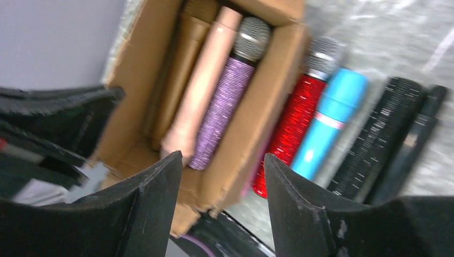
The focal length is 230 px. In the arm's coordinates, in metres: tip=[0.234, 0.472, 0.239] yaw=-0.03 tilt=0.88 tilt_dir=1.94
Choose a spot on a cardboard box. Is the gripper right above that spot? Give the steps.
Cardboard box: pixel (210, 187)
Going straight down, the gripper lands at: (287, 130)
Offset right in the picture ≈ -0.084 m
Offset up in the picture ≈ -0.072 m
Picture right, in the arm's axes = (cos(yaw), sin(yaw)) = (cos(-0.03), sin(-0.03)) = (1.000, -0.030)
Picture up, in the arm's axes = (-sin(yaw), cos(yaw)) = (0.030, 1.000)
Move = offset right × picture right + offset up × picture up = -0.084 × (1.000, -0.030) + (-0.072) × (0.030, 1.000) = (-0.086, -0.069) m
Goal = tip + move = (0.234, 0.472) + (-0.086, -0.069) = (0.148, 0.403) m
Distance to move = √((-0.086)² + (-0.069)²) = 0.110 m
Lined up (within 0.02 m)? 0.110 ≥ 0.02, so no
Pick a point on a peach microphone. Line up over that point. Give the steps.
Peach microphone: pixel (179, 140)
Going straight down, the gripper lands at: (287, 130)
Offset right in the picture ≈ -0.139 m
Offset up in the picture ≈ -0.014 m
Picture right, in the arm's axes = (cos(yaw), sin(yaw)) = (cos(-0.03), sin(-0.03)) = (1.000, -0.030)
Picture up, in the arm's axes = (-sin(yaw), cos(yaw)) = (0.030, 1.000)
Move = offset right × picture right + offset up × picture up = -0.139 × (1.000, -0.030) + (-0.014) × (0.030, 1.000) = (-0.139, -0.010) m
Goal = tip + move = (0.234, 0.472) + (-0.139, -0.010) = (0.095, 0.462) m
Distance to move = √((-0.139)² + (-0.010)²) = 0.139 m
Lined up before the move (within 0.02 m)? 0.139 ≥ 0.02, so no
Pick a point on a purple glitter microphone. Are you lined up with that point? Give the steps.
Purple glitter microphone: pixel (252, 37)
Going straight down, the gripper lands at: (287, 130)
Offset right in the picture ≈ -0.040 m
Offset up in the picture ≈ 0.122 m
Picture right, in the arm's axes = (cos(yaw), sin(yaw)) = (cos(-0.03), sin(-0.03)) = (1.000, -0.030)
Picture up, in the arm's axes = (-sin(yaw), cos(yaw)) = (0.030, 1.000)
Move = offset right × picture right + offset up × picture up = -0.040 × (1.000, -0.030) + 0.122 × (0.030, 1.000) = (-0.036, 0.123) m
Goal = tip + move = (0.234, 0.472) + (-0.036, 0.123) = (0.198, 0.595) m
Distance to move = √((-0.036)² + 0.123²) = 0.128 m
Lined up (within 0.02 m)? 0.128 ≥ 0.02, so no
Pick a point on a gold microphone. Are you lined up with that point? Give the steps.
Gold microphone: pixel (191, 29)
Going straight down, the gripper lands at: (287, 130)
Offset right in the picture ≈ -0.110 m
Offset up in the picture ≈ 0.132 m
Picture right, in the arm's axes = (cos(yaw), sin(yaw)) = (cos(-0.03), sin(-0.03)) = (1.000, -0.030)
Picture up, in the arm's axes = (-sin(yaw), cos(yaw)) = (0.030, 1.000)
Move = offset right × picture right + offset up × picture up = -0.110 × (1.000, -0.030) + 0.132 × (0.030, 1.000) = (-0.106, 0.135) m
Goal = tip + move = (0.234, 0.472) + (-0.106, 0.135) = (0.128, 0.607) m
Distance to move = √((-0.106)² + 0.135²) = 0.172 m
Lined up (within 0.02 m)? 0.172 ≥ 0.02, so no
